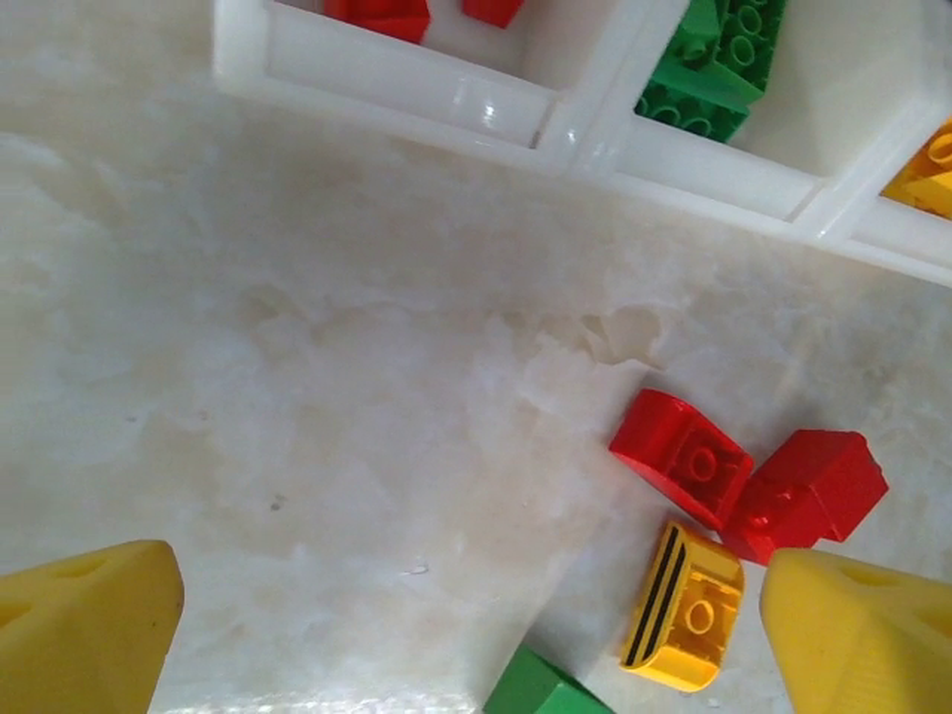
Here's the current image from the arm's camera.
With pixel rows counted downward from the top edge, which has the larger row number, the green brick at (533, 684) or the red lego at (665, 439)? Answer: the green brick
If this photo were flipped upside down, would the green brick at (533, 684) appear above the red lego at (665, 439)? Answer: yes
